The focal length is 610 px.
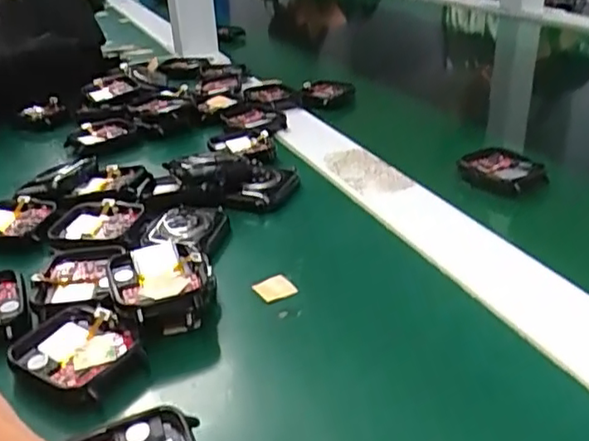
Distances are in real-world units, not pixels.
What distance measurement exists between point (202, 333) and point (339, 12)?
205.6cm

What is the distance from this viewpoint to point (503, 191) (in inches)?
13.57

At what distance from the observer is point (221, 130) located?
420 millimetres

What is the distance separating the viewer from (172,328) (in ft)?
0.80

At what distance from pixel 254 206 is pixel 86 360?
0.433ft

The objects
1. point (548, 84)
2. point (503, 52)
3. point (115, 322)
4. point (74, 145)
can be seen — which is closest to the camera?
point (115, 322)

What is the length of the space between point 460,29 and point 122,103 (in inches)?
46.22

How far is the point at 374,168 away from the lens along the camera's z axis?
1.209ft

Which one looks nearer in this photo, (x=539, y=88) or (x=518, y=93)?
(x=518, y=93)

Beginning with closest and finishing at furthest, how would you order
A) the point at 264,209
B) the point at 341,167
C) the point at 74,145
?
1. the point at 264,209
2. the point at 341,167
3. the point at 74,145

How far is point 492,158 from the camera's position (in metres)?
0.37

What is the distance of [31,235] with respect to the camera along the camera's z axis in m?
0.31

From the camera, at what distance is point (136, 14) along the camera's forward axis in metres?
1.06

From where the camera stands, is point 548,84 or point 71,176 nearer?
point 71,176

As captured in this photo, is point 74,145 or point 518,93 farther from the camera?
point 518,93

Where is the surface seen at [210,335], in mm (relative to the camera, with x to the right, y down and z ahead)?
(-34, 46, 247)

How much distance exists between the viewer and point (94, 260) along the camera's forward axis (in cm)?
28.0

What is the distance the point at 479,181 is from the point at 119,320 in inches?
8.47

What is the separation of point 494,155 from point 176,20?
1.231 ft

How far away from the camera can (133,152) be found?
42.4cm

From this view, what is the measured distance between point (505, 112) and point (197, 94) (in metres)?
0.52

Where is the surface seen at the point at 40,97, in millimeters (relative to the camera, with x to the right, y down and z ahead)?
(-209, -101, 506)

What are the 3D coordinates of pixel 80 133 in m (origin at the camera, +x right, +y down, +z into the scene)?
(-0.151, -0.062, 0.434)
